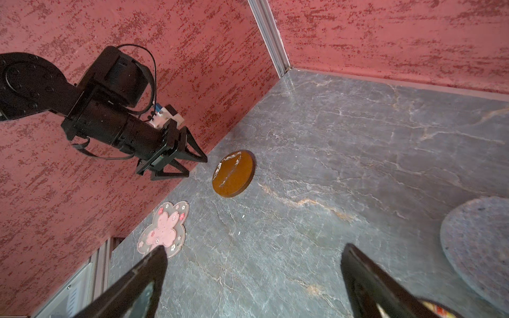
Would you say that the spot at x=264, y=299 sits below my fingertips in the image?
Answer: Yes.
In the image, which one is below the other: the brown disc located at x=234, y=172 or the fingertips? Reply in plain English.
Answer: The fingertips appear below the brown disc located at x=234, y=172 in the image.
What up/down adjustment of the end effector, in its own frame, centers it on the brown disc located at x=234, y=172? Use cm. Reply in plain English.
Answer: For the arm to point straight at the brown disc located at x=234, y=172, its up/down shift in the gripper frame is 12.9 cm down.
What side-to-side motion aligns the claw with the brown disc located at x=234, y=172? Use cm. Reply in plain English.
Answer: Measured left/right from the fingertips, the brown disc located at x=234, y=172 sits 3.4 cm to the left.
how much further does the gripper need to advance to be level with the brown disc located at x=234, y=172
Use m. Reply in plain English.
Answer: The forward distance from the fingertips along the tool axis to the brown disc located at x=234, y=172 is 0.281 m.
